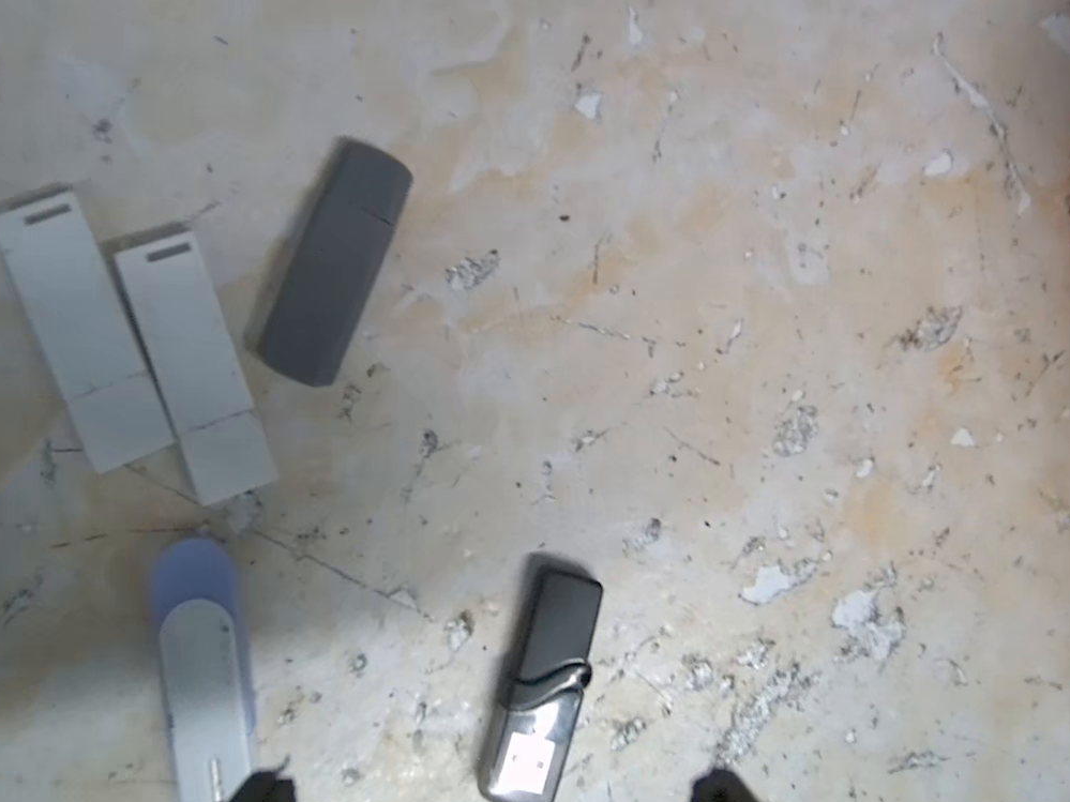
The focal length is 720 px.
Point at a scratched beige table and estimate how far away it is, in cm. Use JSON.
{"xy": [619, 86], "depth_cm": 19.3}
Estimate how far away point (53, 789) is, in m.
0.16
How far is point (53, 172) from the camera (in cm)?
16.2
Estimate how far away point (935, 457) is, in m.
0.21
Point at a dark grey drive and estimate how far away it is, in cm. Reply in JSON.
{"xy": [539, 680], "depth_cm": 17.3}
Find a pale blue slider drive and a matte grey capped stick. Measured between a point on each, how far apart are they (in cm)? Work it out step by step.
Pale blue slider drive: pixel (201, 664), depth ≈ 15.6 cm
Matte grey capped stick: pixel (335, 262), depth ≈ 16.8 cm
Difference across the image ≈ 8.7 cm
Depth difference = 16.8 - 15.6 = 1.2 cm
Distance = √(difference across the image² + depth difference²) = √(8.7² + 1.2²) = 8.8 cm
